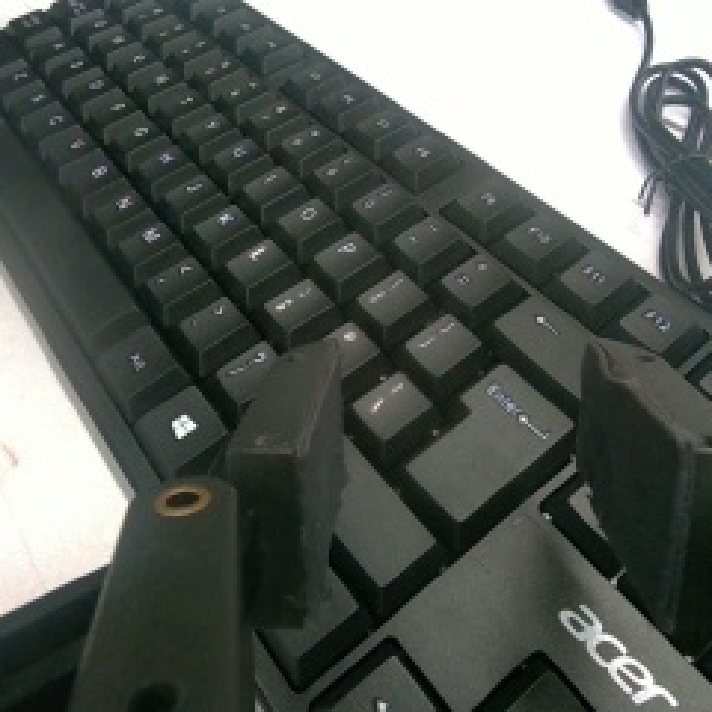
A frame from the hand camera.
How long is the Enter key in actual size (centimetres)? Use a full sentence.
Judging from the image, the Enter key is about 3.5cm long.
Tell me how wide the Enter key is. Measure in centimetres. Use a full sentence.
To grasp the Enter key, the gripper must open about 2.0cm.
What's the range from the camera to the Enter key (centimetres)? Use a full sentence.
The Enter key is at a depth of 13.4cm.
